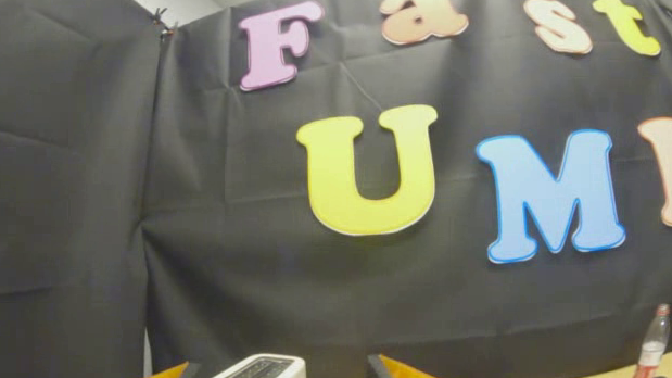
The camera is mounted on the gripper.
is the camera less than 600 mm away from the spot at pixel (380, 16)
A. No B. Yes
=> A
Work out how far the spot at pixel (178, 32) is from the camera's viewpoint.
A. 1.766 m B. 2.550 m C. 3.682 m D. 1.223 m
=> D
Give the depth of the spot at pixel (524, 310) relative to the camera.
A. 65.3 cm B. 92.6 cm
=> A
